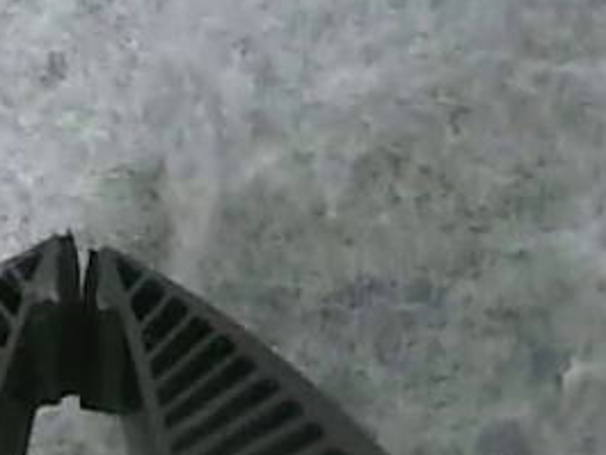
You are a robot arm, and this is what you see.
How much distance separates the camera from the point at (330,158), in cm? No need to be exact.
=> 15 cm
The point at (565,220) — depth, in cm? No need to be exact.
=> 14 cm
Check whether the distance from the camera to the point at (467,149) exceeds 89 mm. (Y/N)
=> Y
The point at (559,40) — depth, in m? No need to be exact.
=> 0.15 m
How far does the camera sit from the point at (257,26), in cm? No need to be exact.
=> 15 cm
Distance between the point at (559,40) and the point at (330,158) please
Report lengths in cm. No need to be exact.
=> 4 cm
